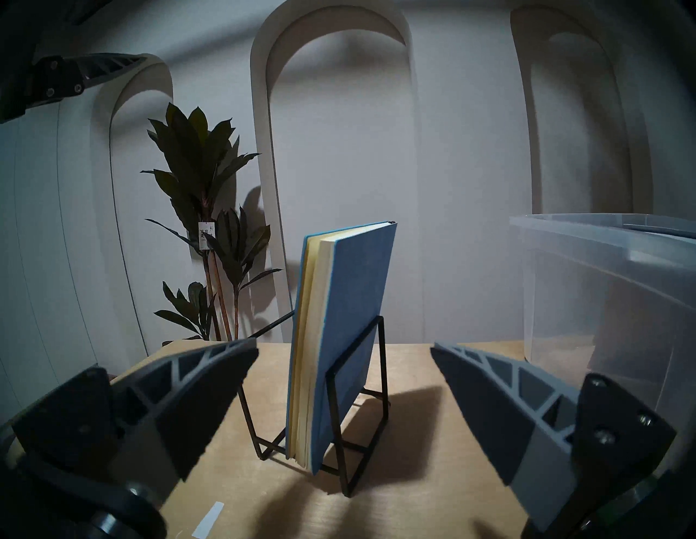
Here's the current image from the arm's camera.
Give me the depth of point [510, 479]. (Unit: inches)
2.5 in or so.
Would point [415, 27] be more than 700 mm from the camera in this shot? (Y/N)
Y
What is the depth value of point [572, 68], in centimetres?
About 110.2 cm.
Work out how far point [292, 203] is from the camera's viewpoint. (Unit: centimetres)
Around 149.7 cm.
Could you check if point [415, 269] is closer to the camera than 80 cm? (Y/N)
N
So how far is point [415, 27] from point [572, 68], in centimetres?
~95.3 cm
